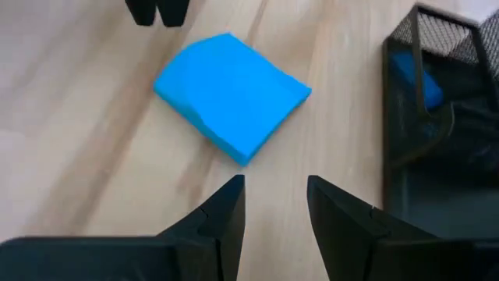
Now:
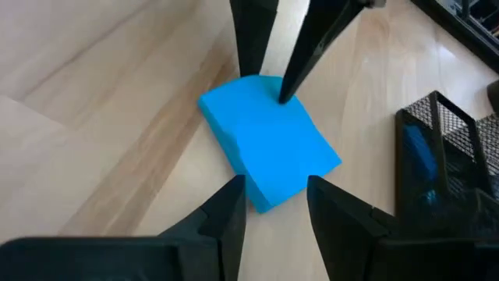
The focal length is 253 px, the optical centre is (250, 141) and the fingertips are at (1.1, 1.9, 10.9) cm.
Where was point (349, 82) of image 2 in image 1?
[319, 25]
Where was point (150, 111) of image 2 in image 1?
[100, 106]
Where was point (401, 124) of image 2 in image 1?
[387, 54]
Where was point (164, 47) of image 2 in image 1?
[105, 48]
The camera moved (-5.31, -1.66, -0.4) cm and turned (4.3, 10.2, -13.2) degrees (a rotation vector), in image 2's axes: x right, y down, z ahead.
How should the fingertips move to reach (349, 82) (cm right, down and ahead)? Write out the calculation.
Same point in image 1: (319, 25)
Lens distortion: small
Without the rotation = (319, 25) rotated by (-4.3, -10.2, 13.2) degrees = (292, 63)
Parallax in x = 292 - 349 = -57 px
Pixels from centre = 292 - 250 = 42 px
Depth = (focal length · move right - pixels from centre · move ahead) / parallax = (253 · (-5.31) - 42 · (-0.4)) / (-57) = (-1343.43 - (-16.8)) / (-57) = -1326.63 / (-57) = 23.3 cm
Right of the camera = (x - centre x) · depth / focal length = (349 - 250) · 23.3 / 253 = 9.1 cm
Down from the camera = (y - centre y) · depth / focal length = (82 - 141) · 23.3 / 253 = -5.4 cm
From the fingertips = (right, down, depth) - fingertips = (9.1, -5.4, 23.3) - (1.1, 1.9, 10.9) = (8.0, -7.3, 12.4) cm
If I closed now, would that point be between the fingertips? no
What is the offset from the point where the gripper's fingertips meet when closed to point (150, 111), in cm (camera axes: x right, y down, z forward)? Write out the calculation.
Same point in image 1: (100, 106)
Lens distortion: small
Without the rotation = (100, 106) rotated by (-4.3, -10.2, 13.2) degrees = (46, 79)
Parallax in x = 46 - 150 = -104 px
Pixels from centre = 46 - 250 = -204 px
Depth = (focal length · move right - pixels from centre · move ahead) / parallax = (253 · (-5.31) - (-204) · (-0.4)) / (-104) = (-1343.43 - 81.6) / (-104) = -1425.03 / (-104) = 13.7 cm
Right of the camera = (x - centre x) · depth / focal length = (150 - 250) · 13.7 / 253 = -5.4 cm
Down from the camera = (y - centre y) · depth / focal length = (111 - 141) · 13.7 / 253 = -1.6 cm
From the fingertips = (right, down, depth) - fingertips = (-5.4, -1.6, 13.7) - (1.1, 1.9, 10.9) = (-6.5, -3.5, 2.8) cm
If I closed now, would that point be between the fingertips? no
